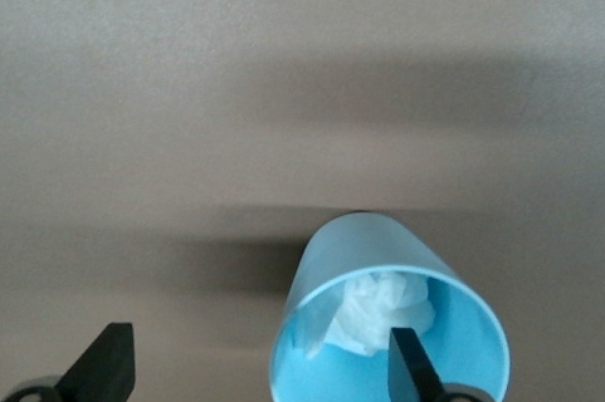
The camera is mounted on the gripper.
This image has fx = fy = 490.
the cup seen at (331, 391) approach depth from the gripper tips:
23mm.
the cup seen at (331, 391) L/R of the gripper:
Right.
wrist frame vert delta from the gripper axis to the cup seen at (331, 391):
25mm down.
